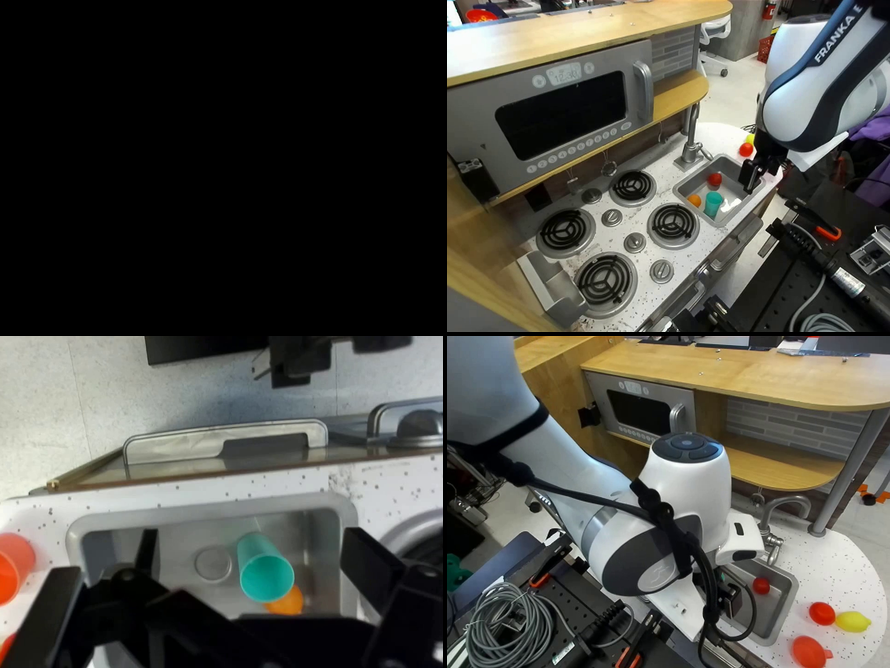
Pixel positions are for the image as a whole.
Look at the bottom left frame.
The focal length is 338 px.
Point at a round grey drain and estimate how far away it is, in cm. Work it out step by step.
Position in the image: (213, 564)
Edge pixels: (193, 563), (232, 563)
Size in pixels = 232 - 193 = 39 px
True size ≈ 4.3 cm
Distance = focal length × true size / size in pixels = 338 × 4.3 / 39 = 37.3 cm
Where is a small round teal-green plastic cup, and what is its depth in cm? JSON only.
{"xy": [263, 566], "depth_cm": 31.8}
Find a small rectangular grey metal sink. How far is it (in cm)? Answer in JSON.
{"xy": [199, 513], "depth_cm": 28.9}
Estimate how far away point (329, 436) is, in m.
0.40
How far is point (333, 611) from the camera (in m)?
0.31
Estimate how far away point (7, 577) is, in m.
0.31
